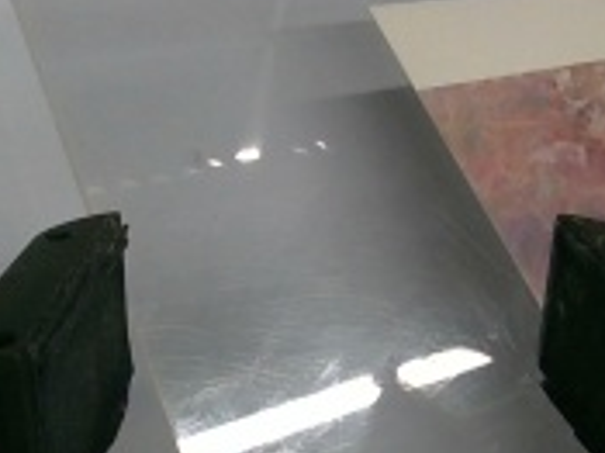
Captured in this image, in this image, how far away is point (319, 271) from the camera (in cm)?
15.8

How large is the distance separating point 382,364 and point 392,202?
0.038 m

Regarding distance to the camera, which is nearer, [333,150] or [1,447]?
[1,447]

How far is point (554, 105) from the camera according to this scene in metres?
0.157

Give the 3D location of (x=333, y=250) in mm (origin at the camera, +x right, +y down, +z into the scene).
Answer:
(7, 5, 161)

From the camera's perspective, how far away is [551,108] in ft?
0.512

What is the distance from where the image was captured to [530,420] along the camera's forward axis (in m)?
0.164

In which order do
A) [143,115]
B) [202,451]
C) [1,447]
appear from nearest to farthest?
[1,447]
[202,451]
[143,115]

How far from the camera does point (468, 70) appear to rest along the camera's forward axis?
15.4cm

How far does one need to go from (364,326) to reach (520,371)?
0.039 meters

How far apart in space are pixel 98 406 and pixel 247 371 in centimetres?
5.9

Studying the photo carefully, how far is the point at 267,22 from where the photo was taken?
176mm

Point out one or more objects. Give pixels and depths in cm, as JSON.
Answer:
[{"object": "sheet", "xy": [299, 202], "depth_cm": 16.2}]

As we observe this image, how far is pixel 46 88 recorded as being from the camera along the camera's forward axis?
14.9cm

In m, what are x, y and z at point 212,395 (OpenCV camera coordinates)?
(-0.017, 0.032, 0.140)

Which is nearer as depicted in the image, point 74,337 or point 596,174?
point 74,337

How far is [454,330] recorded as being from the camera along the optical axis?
165 mm
